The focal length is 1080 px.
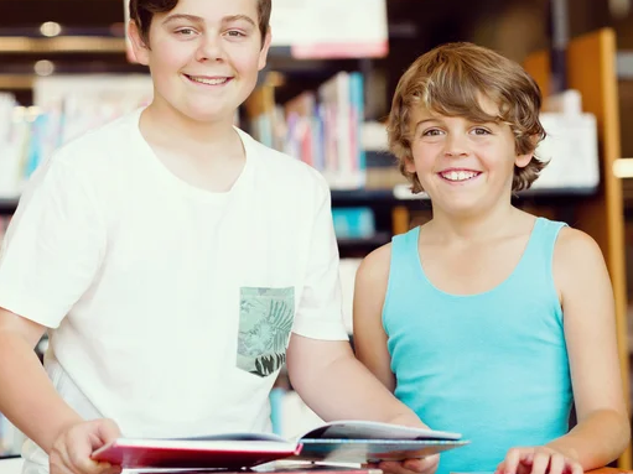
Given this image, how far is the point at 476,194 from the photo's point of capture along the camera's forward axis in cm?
159

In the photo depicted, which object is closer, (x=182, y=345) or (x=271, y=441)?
(x=271, y=441)

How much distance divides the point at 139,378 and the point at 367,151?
7.66 ft

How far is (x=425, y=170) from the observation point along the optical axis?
1.60 m

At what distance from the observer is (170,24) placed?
140 cm

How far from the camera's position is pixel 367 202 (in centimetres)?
376

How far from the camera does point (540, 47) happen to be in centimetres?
648

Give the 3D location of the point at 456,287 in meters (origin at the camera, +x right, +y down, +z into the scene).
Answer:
(0.21, 0.08, 1.61)

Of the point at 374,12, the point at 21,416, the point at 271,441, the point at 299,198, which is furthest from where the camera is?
the point at 374,12

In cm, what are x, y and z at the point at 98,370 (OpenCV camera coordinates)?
(-27, 17, 135)

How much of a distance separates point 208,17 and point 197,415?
0.51 metres

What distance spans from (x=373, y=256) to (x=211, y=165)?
352 mm

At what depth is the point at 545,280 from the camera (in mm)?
1547

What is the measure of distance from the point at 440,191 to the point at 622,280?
2.17 m

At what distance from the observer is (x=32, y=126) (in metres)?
3.43

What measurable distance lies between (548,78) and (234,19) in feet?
9.03

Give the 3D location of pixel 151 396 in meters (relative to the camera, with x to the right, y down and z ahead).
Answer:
(-0.20, 0.20, 1.33)

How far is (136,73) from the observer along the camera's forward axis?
18.9 feet

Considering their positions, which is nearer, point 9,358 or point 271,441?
point 271,441

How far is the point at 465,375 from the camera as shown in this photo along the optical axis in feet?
5.10

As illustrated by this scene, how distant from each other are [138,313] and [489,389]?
1.71 feet

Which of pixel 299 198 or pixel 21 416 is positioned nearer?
pixel 21 416

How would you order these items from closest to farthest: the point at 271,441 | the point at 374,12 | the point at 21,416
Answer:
the point at 271,441 < the point at 21,416 < the point at 374,12
